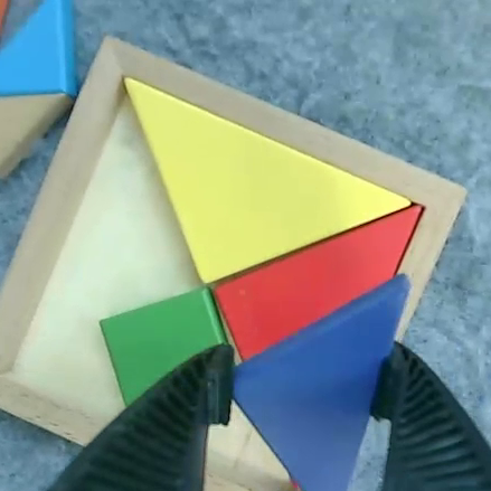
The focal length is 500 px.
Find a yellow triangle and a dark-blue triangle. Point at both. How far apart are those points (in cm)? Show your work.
Yellow triangle: pixel (253, 199), depth ≈ 15.3 cm
Dark-blue triangle: pixel (305, 392), depth ≈ 11.4 cm
Offset across the image ≈ 5.1 cm
Depth offset = 15.3 - 11.4 = 3.9 cm
Distance = √(offset across the image² + depth offset²) = √(5.1² + 3.9²) = 6.4 cm
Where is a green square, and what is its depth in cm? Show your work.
Position in the image: (151, 339)
Opposite edges: (112, 363), (222, 326)
Span in the image = √((222 - 112)² + (363 - 326)²) = 116 px
True span ≈ 3.5 cm
Depth = focal length × true span / span in the image = 500 × 3.5 / 116 = 15.1 cm
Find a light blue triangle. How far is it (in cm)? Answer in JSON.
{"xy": [35, 63], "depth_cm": 15.6}
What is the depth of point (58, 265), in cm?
16.3
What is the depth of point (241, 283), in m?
0.152
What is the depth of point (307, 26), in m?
0.162
